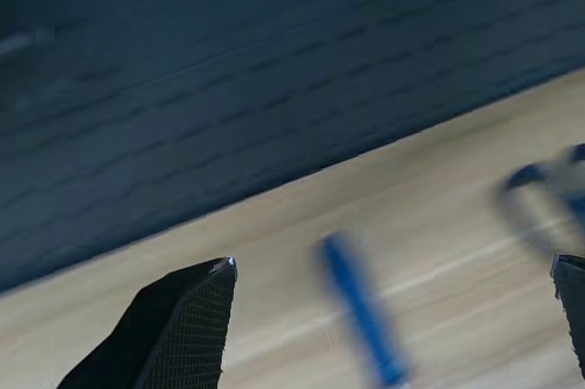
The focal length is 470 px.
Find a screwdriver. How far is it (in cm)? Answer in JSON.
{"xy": [347, 274], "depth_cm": 26.8}
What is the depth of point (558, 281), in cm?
10.5
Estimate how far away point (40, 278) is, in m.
0.305
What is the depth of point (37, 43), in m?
0.195
